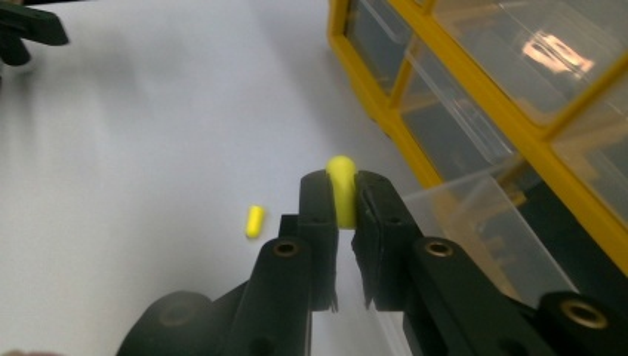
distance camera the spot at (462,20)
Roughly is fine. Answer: 20 centimetres
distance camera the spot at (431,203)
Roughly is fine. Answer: 18 centimetres
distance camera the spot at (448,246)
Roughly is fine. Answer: 7 centimetres
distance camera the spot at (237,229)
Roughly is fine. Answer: 26 centimetres
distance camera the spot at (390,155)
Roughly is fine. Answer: 31 centimetres
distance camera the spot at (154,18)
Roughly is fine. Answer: 40 centimetres
